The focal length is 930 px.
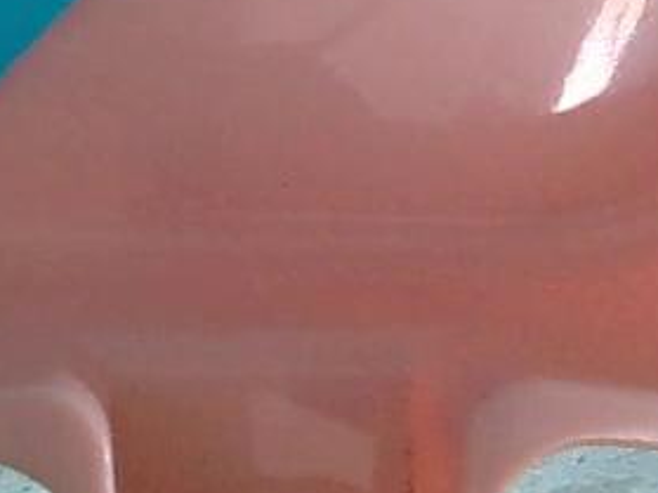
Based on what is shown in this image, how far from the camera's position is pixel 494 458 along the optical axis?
62 mm

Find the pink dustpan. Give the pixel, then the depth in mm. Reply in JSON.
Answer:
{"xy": [430, 145], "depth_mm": 96}

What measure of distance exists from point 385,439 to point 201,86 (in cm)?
4.5

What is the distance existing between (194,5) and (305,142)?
1.8 cm

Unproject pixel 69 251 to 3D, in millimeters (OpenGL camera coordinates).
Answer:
(-26, 0, -90)

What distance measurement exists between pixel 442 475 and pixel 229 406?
0.048ft

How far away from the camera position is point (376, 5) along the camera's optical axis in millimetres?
93

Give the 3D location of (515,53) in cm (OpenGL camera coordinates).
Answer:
(1.9, 2.0, -9.6)

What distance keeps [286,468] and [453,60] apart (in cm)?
5.0

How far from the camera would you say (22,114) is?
0.298 feet

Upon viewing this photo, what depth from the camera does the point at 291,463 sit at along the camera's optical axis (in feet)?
0.201

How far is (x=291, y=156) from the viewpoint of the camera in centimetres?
9.4

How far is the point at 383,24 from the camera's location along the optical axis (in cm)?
9.3

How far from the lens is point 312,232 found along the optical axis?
0.311ft

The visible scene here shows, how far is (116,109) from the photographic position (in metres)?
0.092
